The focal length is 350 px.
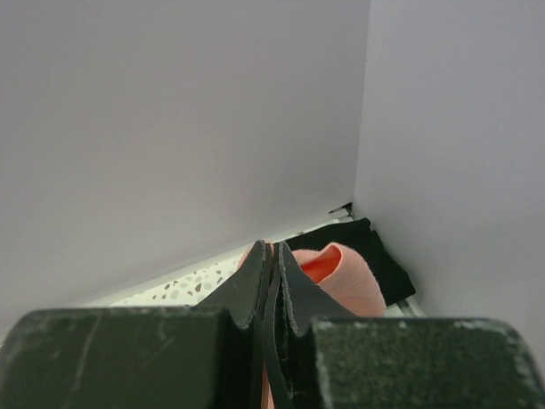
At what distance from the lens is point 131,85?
505mm

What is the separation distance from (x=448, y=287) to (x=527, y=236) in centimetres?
20.0

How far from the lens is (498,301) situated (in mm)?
474

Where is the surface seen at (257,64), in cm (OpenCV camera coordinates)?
(-2.3, -22.0, 55.2)

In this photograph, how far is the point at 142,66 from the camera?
496 millimetres

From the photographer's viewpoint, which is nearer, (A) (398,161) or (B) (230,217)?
(A) (398,161)

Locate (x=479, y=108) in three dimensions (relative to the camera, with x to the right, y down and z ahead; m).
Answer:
(0.246, -0.114, 0.411)

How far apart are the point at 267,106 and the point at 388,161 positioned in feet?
0.793

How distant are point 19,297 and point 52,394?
81.1 cm

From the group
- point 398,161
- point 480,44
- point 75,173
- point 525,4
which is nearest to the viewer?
point 525,4

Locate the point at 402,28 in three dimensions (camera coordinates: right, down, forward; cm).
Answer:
(18.5, -25.2, 49.8)

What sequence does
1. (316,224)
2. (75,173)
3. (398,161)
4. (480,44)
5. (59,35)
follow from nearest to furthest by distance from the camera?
(480,44) < (59,35) < (75,173) < (398,161) < (316,224)

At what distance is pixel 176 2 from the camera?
0.467 m

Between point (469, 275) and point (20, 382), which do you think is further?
point (469, 275)

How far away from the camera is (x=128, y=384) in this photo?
0.030m

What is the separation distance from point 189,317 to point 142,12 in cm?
52.7

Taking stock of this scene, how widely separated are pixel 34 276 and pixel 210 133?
17.00 inches

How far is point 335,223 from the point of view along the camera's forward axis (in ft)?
2.746

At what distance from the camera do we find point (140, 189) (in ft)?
2.018

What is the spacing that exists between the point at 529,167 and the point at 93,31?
21.59 inches

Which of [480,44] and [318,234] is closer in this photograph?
[480,44]

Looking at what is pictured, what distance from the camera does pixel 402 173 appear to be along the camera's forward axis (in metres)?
0.606

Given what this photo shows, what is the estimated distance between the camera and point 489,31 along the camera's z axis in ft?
1.217
